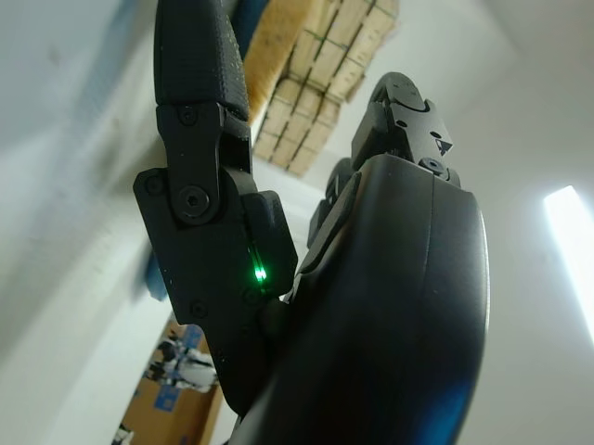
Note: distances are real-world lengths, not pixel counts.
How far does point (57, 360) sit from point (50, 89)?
107 millimetres

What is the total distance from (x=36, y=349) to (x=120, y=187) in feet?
0.188

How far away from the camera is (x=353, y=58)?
3063 mm

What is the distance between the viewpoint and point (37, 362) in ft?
0.295

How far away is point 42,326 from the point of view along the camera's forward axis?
3.29 inches

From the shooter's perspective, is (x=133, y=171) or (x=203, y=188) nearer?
(x=203, y=188)

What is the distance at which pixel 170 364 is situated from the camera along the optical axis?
1.920 metres

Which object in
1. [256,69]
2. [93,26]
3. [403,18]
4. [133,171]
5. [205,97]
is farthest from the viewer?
[403,18]

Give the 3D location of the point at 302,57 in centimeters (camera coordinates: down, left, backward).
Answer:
(-188.4, -15.2, -323.9)

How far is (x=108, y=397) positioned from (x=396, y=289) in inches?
11.35

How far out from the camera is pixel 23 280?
0.215 ft

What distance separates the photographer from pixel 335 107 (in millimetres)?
3406

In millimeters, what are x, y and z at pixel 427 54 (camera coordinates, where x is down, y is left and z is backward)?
(-1782, -1495, -2999)

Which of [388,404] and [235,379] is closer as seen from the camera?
[388,404]

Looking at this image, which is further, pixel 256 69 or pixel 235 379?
pixel 256 69

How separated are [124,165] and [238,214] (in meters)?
0.046

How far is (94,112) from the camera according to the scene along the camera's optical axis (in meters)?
0.064

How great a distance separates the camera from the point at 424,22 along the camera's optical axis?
280.2 centimetres

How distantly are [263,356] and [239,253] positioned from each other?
0.093 ft

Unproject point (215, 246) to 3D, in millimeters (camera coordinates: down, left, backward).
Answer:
(7, 20, -75)

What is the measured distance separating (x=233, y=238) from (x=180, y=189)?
19mm

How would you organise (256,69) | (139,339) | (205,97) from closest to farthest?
1. (205,97)
2. (256,69)
3. (139,339)

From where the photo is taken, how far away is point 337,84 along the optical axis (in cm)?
328.3
